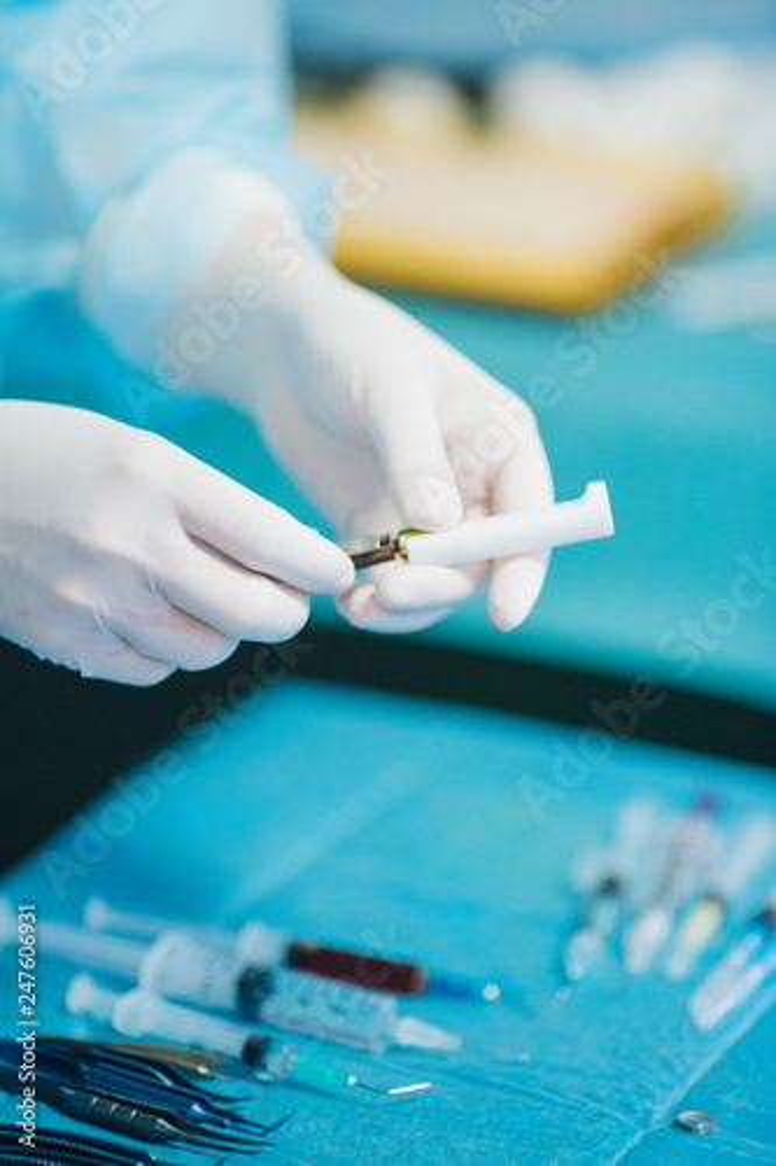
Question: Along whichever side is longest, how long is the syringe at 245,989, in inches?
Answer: about 5.2 inches

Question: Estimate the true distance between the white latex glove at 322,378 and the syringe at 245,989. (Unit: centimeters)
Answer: about 20.2 centimeters

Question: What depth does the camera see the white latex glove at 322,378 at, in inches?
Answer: about 27.5 inches

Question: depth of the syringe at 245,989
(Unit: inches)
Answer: about 25.2 inches

